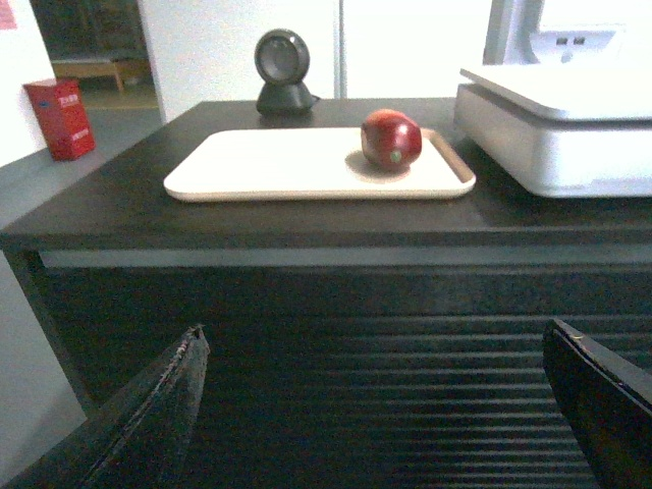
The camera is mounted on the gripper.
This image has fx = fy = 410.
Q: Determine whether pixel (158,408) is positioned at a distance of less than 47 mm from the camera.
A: Nope.
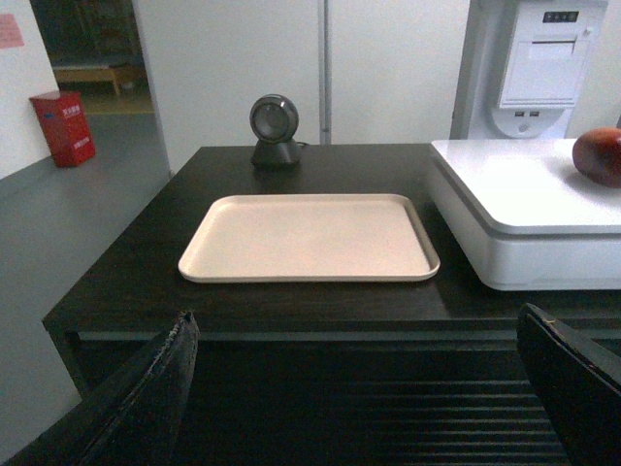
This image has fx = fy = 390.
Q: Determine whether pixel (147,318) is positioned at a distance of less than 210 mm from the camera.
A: Nope.
